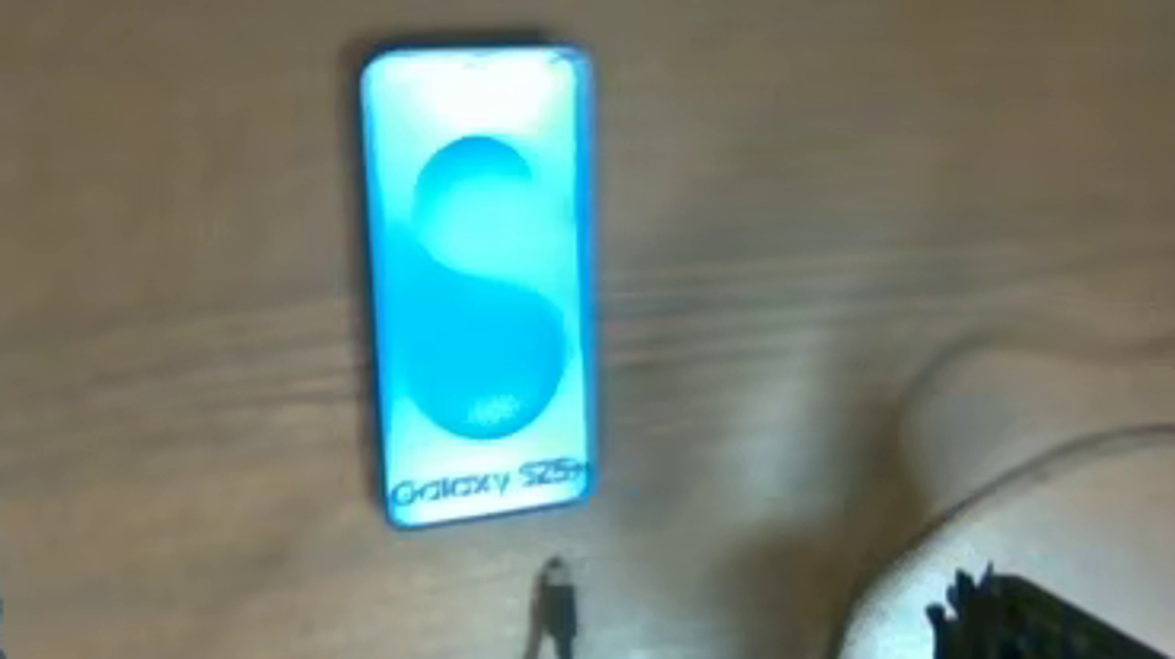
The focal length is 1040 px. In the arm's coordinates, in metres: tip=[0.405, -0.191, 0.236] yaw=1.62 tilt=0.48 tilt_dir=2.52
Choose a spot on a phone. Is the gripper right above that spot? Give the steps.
Phone: pixel (476, 113)
Where the gripper would land: (246, 297)
Offset right in the image ≈ 0.073 m
Offset up in the image ≈ 0.058 m
Image right, in the arm's axes = (cos(yaw), sin(yaw)) = (cos(1.62), sin(1.62)) = (-0.049, 0.999)
Image up, in the arm's axes = (-sin(yaw), cos(yaw)) = (-0.999, -0.049)
Move = offset right · image right + offset up · image up = 0.073 · (-0.049, 0.999) + 0.058 · (-0.999, -0.049) = (-0.062, 0.070) m
Target = tip + move = (0.405, -0.191) + (-0.062, 0.070) = (0.343, -0.121) m
Length of the move = √((-0.062)² + 0.070²) = 0.094 m
Lined up (within 0.02 m)? 0.094 ≥ 0.02, so no
